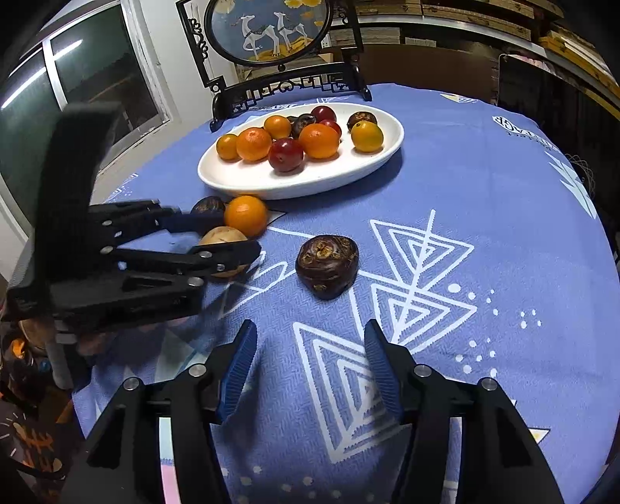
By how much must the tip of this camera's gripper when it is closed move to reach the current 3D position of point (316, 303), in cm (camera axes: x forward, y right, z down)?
(2.4, 0.2, -1.1)

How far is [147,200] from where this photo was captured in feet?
0.539

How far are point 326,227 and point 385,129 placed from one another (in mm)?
178

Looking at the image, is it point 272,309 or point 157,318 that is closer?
point 157,318

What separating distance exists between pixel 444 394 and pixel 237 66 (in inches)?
72.90

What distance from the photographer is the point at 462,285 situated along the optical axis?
13.7 cm

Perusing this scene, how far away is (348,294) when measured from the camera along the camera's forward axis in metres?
0.153

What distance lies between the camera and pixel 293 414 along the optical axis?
109 millimetres

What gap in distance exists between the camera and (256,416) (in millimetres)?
111

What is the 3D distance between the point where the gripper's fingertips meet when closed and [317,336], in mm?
10

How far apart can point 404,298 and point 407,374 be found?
72 mm

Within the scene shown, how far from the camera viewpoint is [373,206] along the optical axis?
20.1 centimetres

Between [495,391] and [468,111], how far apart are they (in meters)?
0.525

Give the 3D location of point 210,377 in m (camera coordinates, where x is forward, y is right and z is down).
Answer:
(0.074, -0.037, 0.041)

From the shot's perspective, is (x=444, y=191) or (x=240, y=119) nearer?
(x=444, y=191)

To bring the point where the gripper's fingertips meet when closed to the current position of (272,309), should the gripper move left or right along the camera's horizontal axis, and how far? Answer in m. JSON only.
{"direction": "left", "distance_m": 0.027}

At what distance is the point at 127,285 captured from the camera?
88 mm

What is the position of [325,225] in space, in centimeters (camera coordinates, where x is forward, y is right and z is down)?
(19.7, 1.2, -3.2)

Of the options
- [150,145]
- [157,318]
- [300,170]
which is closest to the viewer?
[157,318]

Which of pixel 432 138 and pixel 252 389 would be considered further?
pixel 432 138

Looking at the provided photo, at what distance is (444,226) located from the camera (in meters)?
0.172

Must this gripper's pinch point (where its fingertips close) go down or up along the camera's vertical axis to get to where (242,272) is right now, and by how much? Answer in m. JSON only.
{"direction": "up", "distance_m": 0.030}

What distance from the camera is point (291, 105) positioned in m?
0.490

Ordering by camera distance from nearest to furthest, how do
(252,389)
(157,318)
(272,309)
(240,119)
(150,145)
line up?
(157,318) < (252,389) < (272,309) < (240,119) < (150,145)

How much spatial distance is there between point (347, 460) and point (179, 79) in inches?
66.21

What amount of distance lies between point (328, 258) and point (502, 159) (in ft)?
0.925

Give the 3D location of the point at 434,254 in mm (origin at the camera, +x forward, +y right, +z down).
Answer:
(158, 90, -7)
